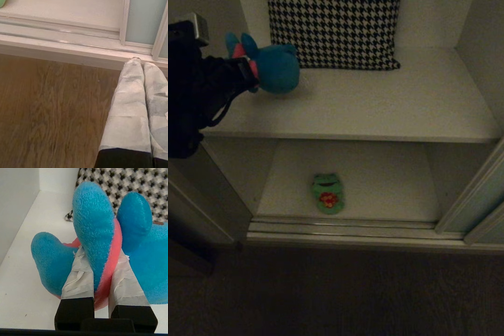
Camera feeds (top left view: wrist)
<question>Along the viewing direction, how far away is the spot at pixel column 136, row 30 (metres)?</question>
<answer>0.666 metres</answer>
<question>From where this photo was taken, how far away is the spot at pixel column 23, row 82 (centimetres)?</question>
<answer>78.1 centimetres</answer>
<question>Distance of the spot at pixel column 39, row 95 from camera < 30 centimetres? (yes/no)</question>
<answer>no</answer>
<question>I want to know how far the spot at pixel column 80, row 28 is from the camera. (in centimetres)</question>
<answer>76.7 centimetres</answer>
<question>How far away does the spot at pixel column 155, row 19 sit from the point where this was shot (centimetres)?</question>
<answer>61.1 centimetres</answer>
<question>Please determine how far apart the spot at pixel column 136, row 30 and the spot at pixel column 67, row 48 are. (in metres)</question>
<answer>0.214 metres</answer>
